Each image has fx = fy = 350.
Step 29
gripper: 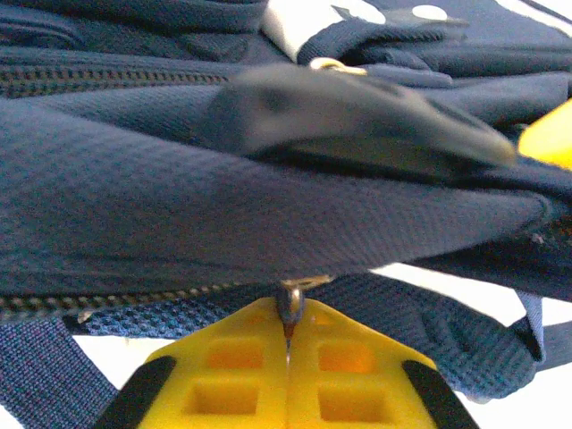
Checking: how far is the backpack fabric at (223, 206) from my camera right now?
It's 4.6 centimetres away.

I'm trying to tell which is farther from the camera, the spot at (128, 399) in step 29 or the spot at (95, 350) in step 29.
I'd go with the spot at (95, 350) in step 29.

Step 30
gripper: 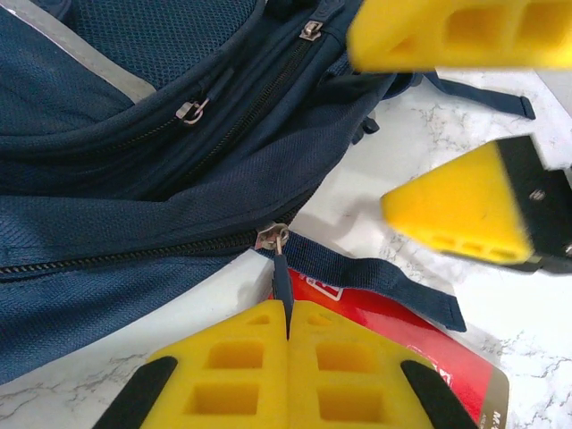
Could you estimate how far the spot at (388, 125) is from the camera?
Close to 27.6 centimetres.

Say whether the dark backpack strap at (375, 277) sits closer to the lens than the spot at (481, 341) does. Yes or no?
yes

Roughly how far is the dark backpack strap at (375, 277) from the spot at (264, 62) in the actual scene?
They're about 12.6 centimetres apart.

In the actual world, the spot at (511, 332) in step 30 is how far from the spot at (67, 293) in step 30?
Around 27.4 centimetres, point to point.

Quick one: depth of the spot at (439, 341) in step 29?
Close to 15.3 centimetres.

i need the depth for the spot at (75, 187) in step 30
15.2 centimetres.

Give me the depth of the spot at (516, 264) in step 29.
6.7 centimetres, roughly.

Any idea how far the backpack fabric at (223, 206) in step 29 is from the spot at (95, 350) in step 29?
I'd say 10.2 centimetres.

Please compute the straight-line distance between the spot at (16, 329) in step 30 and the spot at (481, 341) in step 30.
It comes to 25.7 centimetres.

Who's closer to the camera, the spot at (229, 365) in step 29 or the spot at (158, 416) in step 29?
That's the spot at (158, 416) in step 29.

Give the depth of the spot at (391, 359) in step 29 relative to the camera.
I'd estimate 6.4 centimetres.

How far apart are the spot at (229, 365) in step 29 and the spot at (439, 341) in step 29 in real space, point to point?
Estimated: 11.6 centimetres.

